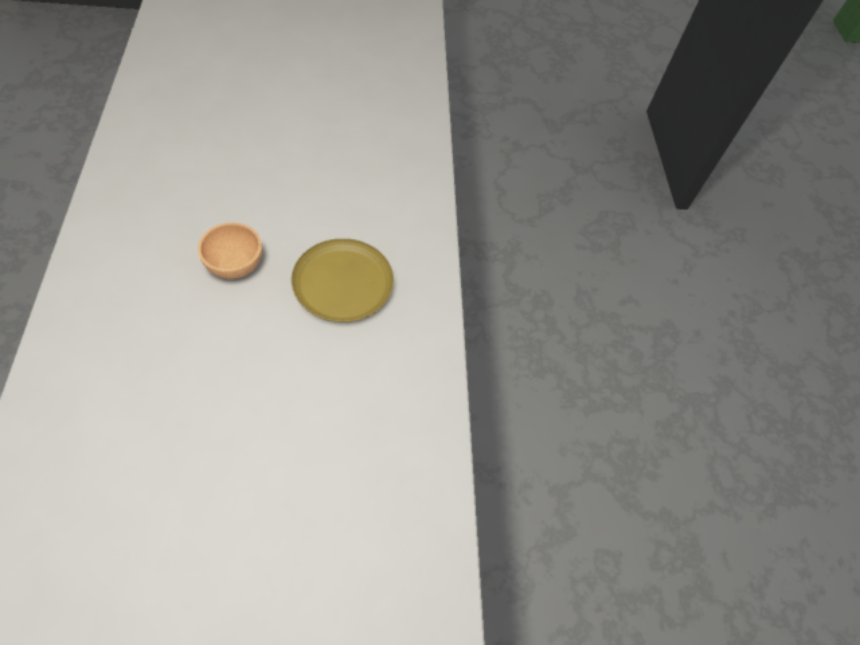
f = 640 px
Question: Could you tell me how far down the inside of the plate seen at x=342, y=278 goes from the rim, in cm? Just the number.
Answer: 1.2

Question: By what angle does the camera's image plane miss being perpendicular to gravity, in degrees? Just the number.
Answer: 32

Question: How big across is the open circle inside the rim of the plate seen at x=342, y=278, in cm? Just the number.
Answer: 14.5

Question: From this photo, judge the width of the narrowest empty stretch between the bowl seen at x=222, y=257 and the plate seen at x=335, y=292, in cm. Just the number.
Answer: 4.8

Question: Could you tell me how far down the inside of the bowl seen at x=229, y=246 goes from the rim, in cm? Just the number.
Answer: 3.9

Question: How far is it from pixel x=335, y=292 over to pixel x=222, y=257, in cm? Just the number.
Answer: 17.7

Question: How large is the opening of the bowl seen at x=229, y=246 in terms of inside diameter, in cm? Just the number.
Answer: 7.9

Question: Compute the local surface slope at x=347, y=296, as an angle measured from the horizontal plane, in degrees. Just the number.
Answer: 0

